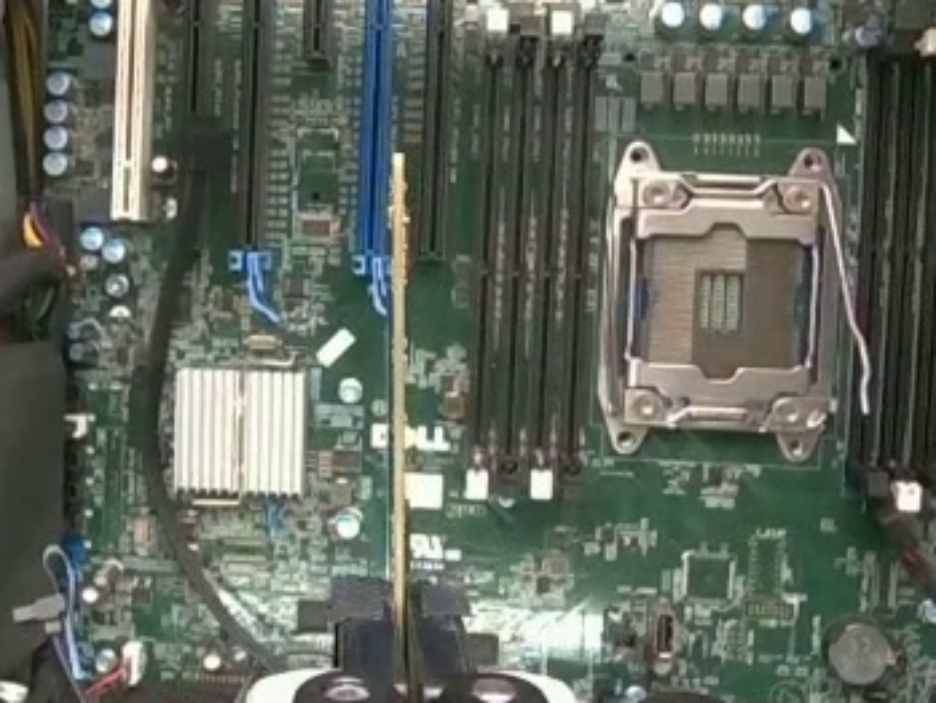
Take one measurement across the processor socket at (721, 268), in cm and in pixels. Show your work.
Physical size ≈ 8.3 cm
Endpoints: (716, 428), (725, 175)
Size in pixels = √((725 − 716)² + (428 − 175)²) = 253 px
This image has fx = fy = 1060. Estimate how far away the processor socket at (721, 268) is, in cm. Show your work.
Distance from the camera = focal length × physical size / size in pixels = 1060 × 8.3 / 253 = 34.8 cm
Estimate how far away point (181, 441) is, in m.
0.36
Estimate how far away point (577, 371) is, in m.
0.35
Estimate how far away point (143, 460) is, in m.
0.37
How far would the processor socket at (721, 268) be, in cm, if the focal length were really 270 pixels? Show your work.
Distance from the camera = focal length × physical size / size in pixels = 270 × 8.3 / 253 = 8.9 cm
